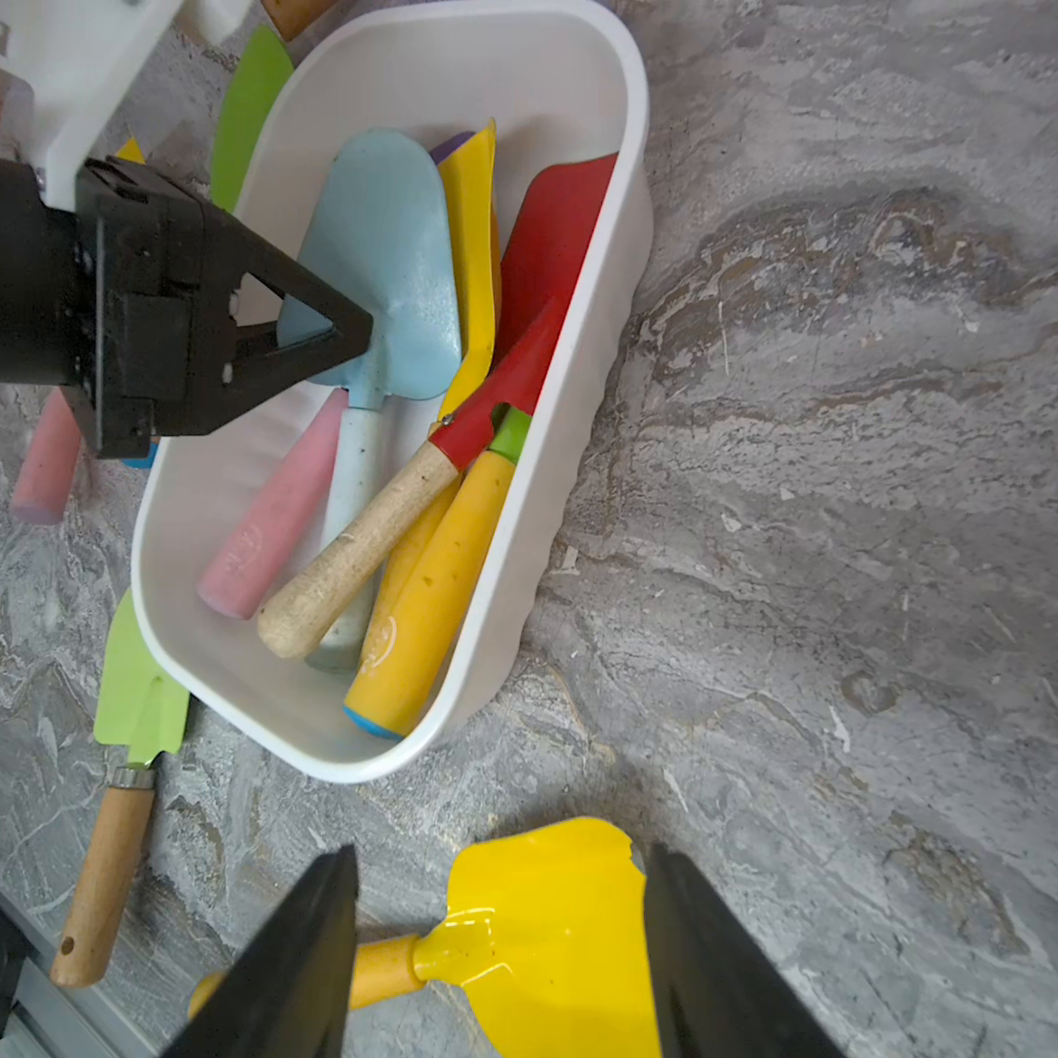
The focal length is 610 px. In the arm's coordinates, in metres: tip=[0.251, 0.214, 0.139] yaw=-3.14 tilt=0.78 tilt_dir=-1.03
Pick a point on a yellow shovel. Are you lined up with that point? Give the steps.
Yellow shovel: pixel (537, 940)
Spot straight below the gripper: (678, 763)
Offset right in the image ≈ -0.050 m
Offset up in the image ≈ -0.060 m
Image right, in the arm's axes = (cos(yaw), sin(yaw)) = (cos(-3.14), sin(-3.14)) = (-1.000, -0.002)
Image up, in the arm's axes = (-sin(yaw), cos(yaw)) = (0.002, -1.000)
Move = offset right × image right + offset up × image up = -0.050 × (-1.000, -0.002) + (-0.060) × (0.002, -1.000) = (0.050, 0.060) m
New position = tip + move = (0.251, 0.214) + (0.050, 0.060) = (0.301, 0.274) m
Length of the move = √(0.050² + 0.060²) = 0.078 m
Lined up (within 0.02 m)? 0.078 ≥ 0.02, so no
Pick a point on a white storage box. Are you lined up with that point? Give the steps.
White storage box: pixel (537, 65)
Spot straight below the gripper: (678, 763)
Offset right in the image ≈ -0.032 m
Offset up in the image ≈ 0.233 m
Image right, in the arm's axes = (cos(yaw), sin(yaw)) = (cos(-3.14), sin(-3.14)) = (-1.000, -0.002)
Image up, in the arm's axes = (-sin(yaw), cos(yaw)) = (0.002, -1.000)
Move = offset right × image right + offset up × image up = -0.032 × (-1.000, -0.002) + 0.233 × (0.002, -1.000) = (0.032, -0.233) m
New position = tip + move = (0.251, 0.214) + (0.032, -0.233) = (0.283, -0.019) m
Length of the move = √(0.032² + (-0.233)²) = 0.235 m
Lined up (within 0.02 m)? 0.235 ≥ 0.02, so no
